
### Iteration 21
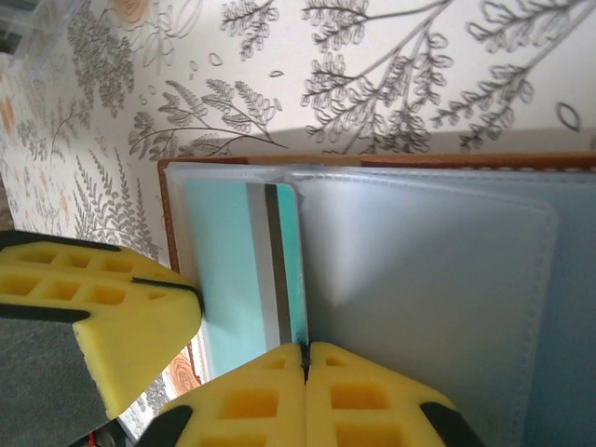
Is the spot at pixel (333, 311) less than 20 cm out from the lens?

Yep.

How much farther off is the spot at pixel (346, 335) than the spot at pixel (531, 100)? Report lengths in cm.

3.3 cm.

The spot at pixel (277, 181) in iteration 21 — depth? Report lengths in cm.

9.5 cm.


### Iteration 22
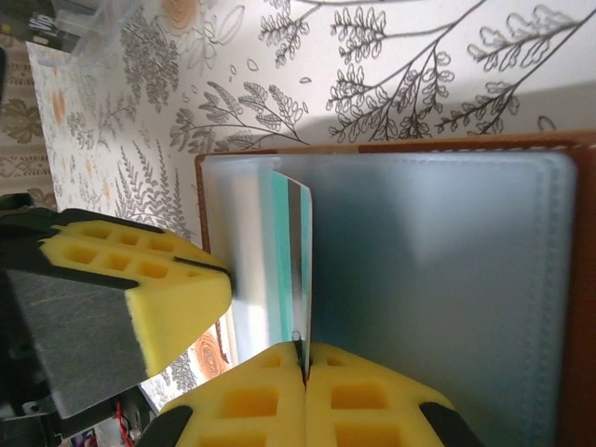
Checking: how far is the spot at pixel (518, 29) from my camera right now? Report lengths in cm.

6.8 cm.

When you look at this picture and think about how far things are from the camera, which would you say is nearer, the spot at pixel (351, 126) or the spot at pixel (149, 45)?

The spot at pixel (351, 126).

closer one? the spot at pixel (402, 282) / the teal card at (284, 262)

The spot at pixel (402, 282).

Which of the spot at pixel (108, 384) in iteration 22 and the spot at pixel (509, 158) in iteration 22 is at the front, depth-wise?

The spot at pixel (509, 158) in iteration 22.

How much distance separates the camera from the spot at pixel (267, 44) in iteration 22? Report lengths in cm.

12.3 cm.

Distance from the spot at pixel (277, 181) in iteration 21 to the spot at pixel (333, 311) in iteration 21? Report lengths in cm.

3.7 cm.

